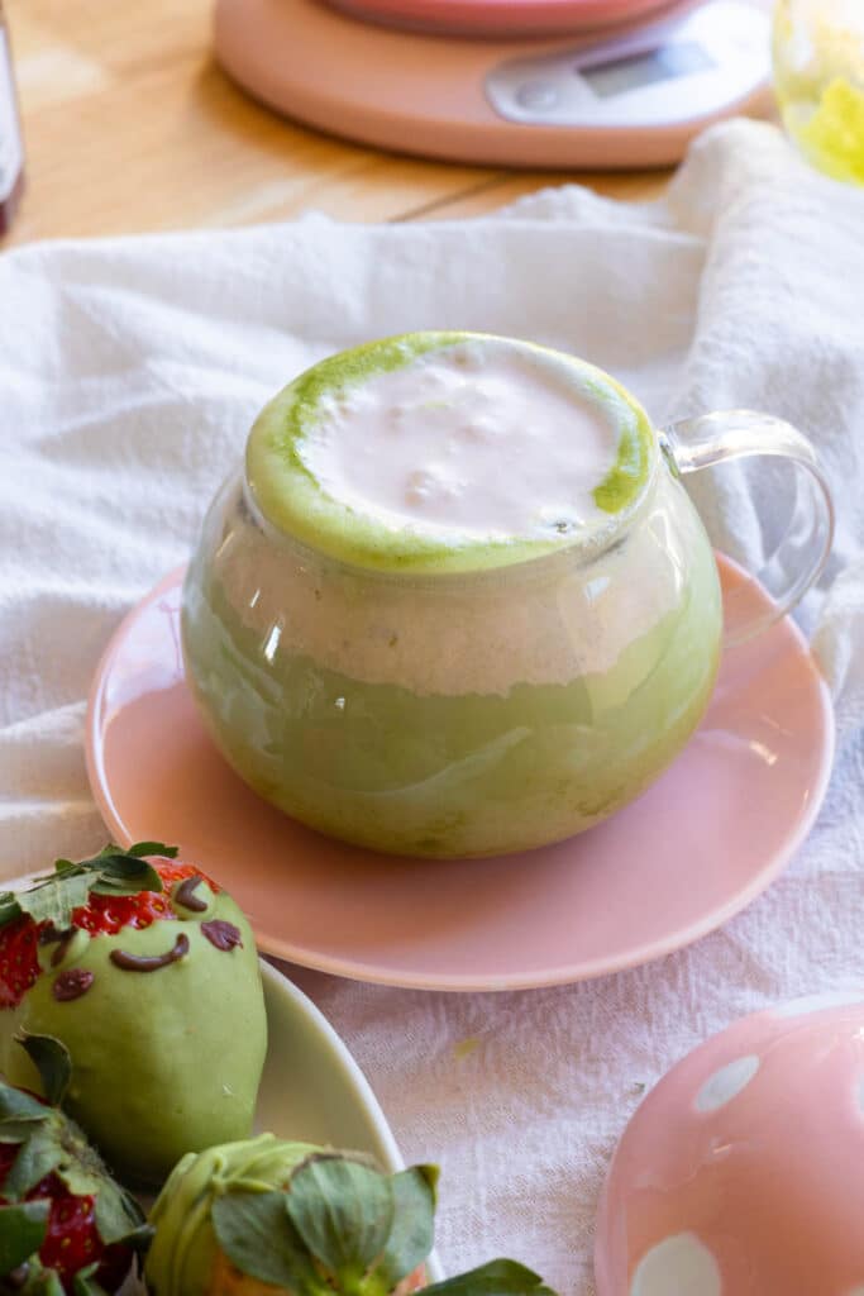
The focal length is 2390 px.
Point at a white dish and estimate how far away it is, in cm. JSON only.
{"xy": [320, 1084], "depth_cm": 43.5}
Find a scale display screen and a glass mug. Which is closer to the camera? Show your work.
Scale display screen: at (647, 67), depth ≈ 75.7 cm
Glass mug: at (478, 661), depth ≈ 45.4 cm
Comparison: 45.4 < 75.7
Closer to the camera: glass mug
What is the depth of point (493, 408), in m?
0.489
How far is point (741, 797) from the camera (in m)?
0.504
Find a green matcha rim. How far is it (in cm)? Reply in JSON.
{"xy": [406, 546], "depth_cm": 45.3}
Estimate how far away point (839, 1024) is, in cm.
42.7
